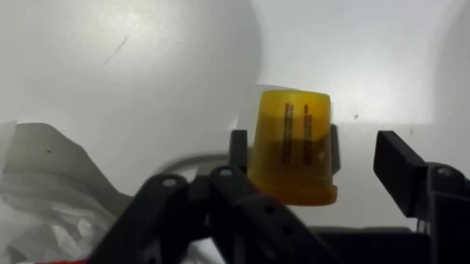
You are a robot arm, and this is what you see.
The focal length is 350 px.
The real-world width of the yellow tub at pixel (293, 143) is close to 39 millimetres.
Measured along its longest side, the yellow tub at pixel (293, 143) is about 56 millimetres.
